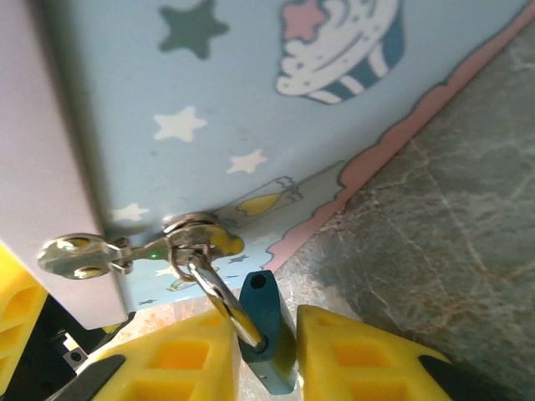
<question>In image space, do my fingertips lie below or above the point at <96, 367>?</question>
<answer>Above.</answer>
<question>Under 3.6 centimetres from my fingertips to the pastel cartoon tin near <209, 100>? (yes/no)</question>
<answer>No.</answer>
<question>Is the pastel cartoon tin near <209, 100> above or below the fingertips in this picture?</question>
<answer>Above.</answer>
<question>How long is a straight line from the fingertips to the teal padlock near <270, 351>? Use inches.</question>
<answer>Approximately 0.5 inches.</answer>
